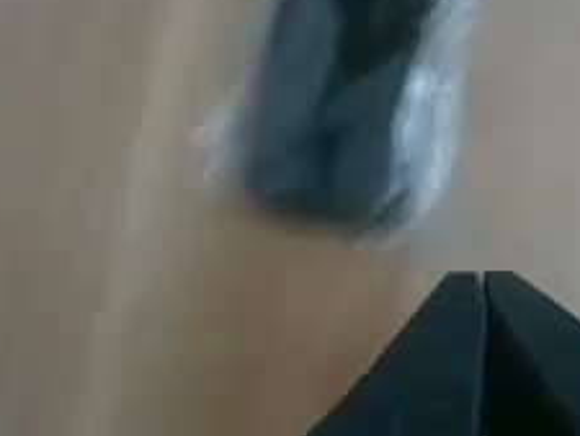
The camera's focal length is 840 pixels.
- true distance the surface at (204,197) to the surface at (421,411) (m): 0.065
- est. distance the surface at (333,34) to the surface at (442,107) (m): 0.021
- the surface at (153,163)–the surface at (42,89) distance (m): 0.018
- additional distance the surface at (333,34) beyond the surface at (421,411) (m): 0.066
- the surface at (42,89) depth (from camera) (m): 0.123
